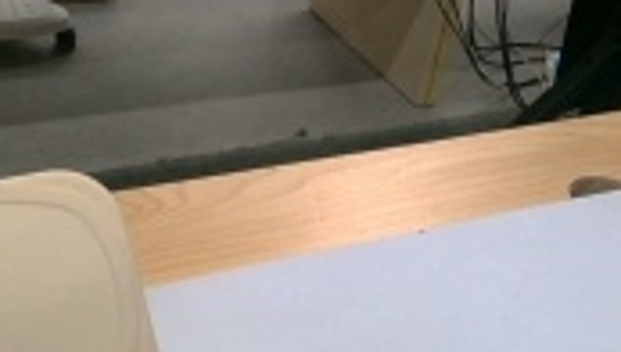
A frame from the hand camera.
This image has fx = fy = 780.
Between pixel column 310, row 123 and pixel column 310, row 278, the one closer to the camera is pixel column 310, row 278.
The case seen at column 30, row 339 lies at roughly 16.8cm from the camera.
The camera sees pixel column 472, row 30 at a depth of 175.5cm.
